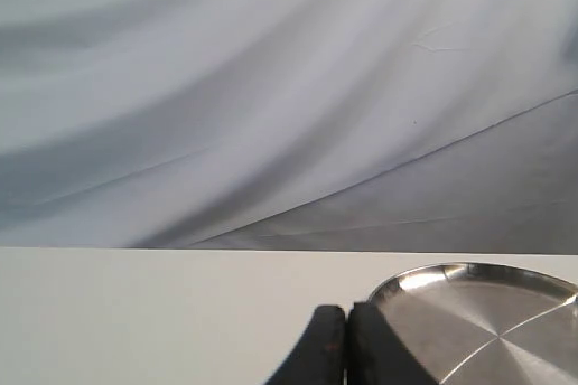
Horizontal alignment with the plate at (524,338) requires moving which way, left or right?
right
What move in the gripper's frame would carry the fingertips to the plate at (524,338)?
right 15.7 centimetres; down 19.7 centimetres; forward 31.7 centimetres
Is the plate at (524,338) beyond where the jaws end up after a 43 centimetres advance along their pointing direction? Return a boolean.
false
